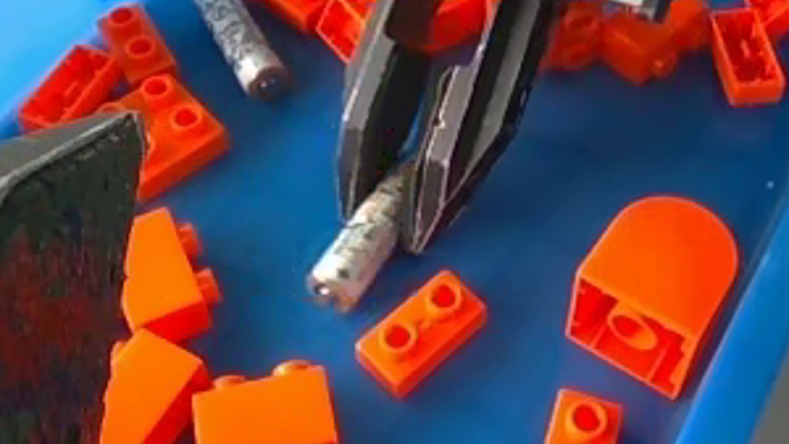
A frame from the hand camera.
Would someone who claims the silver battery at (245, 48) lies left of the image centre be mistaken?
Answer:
no
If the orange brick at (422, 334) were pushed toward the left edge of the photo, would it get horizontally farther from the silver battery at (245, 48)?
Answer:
no
